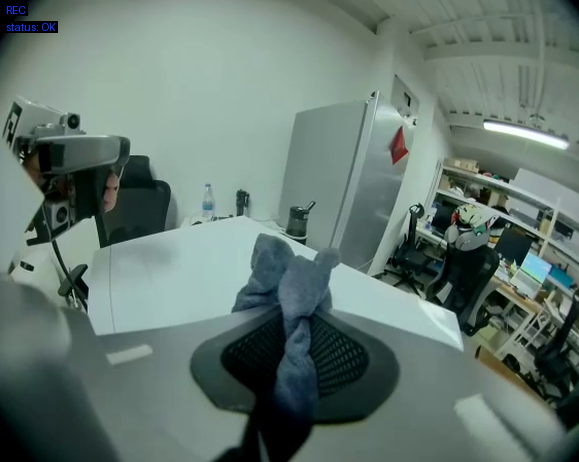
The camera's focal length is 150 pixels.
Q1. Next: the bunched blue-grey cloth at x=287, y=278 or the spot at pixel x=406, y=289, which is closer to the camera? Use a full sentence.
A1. Comparing how far the bunched blue-grey cloth at x=287, y=278 and the spot at pixel x=406, y=289 are from the camera, the nearer is the bunched blue-grey cloth at x=287, y=278.

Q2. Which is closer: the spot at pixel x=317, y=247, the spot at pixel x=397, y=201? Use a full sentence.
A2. Of the spot at pixel x=317, y=247 and the spot at pixel x=397, y=201, the one in front from the camera's view is the spot at pixel x=317, y=247.

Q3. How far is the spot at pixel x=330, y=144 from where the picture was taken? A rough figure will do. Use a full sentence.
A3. In this image, the depth of the spot at pixel x=330, y=144 is roughly 0.64 m.

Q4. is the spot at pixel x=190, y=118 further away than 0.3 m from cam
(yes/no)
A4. yes

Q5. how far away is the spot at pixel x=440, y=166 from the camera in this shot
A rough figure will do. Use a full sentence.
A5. In this image, the depth of the spot at pixel x=440, y=166 is roughly 1.79 m.

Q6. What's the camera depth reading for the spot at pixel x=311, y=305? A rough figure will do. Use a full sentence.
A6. The depth of the spot at pixel x=311, y=305 is 0.09 m.

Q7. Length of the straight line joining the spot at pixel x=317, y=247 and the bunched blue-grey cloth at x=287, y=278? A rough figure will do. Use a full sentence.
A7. As the crow flies, the spot at pixel x=317, y=247 to the bunched blue-grey cloth at x=287, y=278 is 0.68 m.

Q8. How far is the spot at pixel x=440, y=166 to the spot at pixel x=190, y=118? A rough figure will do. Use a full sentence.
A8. The spot at pixel x=440, y=166 and the spot at pixel x=190, y=118 sit about 3.29 m from each other.

